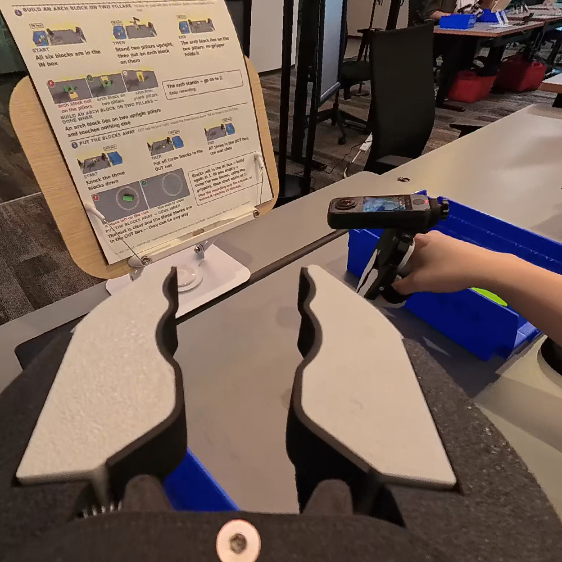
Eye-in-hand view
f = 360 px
### Which is nearer in depth, point (264,455) or point (257,110)? Use a full sentence.
Comparing how far point (264,455) and point (257,110) are from the camera, the nearer is point (264,455).

### What's the range from the camera to point (428,437)? Use a full sentence.
The camera sees point (428,437) at a depth of 7.1 centimeters.

### What's the z-distance of point (89,205) from the camera? Use a full sentence.
Point (89,205) is at a depth of 40.7 centimeters.

### Of point (159,161) and point (399,138), which sits deeper in the scene? Use a full sentence.
Of point (159,161) and point (399,138), the more distant from the viewpoint is point (399,138).

